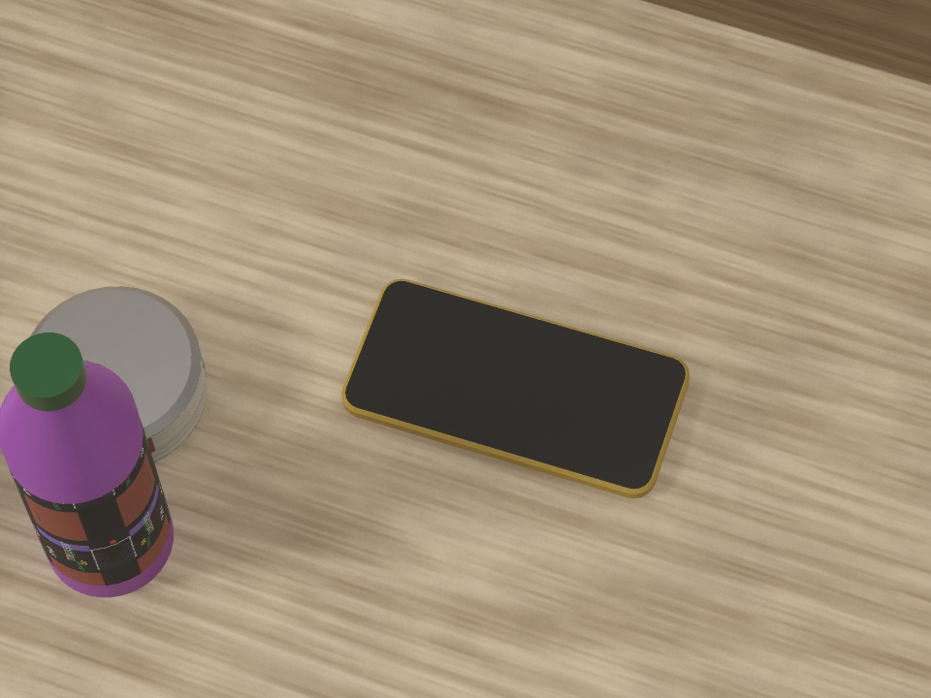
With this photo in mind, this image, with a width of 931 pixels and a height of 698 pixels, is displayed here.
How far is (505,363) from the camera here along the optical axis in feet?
4.42

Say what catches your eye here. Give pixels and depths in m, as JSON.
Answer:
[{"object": "phone", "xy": [517, 388], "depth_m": 1.341}]

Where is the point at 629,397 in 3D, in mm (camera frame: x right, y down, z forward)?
(78, 23, 1337)

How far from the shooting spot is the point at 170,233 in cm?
139.4

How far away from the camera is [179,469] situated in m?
1.34

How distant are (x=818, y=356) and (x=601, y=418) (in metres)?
0.11

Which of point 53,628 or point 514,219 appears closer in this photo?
point 53,628

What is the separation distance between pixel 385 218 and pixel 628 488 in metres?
0.19

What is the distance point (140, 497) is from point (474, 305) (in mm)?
209

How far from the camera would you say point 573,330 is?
135.4cm

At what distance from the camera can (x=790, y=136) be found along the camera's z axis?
1.41 m

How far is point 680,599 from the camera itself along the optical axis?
130.0 cm

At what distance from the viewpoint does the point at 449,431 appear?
1332 millimetres

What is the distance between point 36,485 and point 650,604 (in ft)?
0.96

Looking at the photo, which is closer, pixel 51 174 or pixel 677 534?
pixel 677 534

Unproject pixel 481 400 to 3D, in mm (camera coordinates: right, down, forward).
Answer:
(8, 25, 1339)

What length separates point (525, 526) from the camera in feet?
4.33
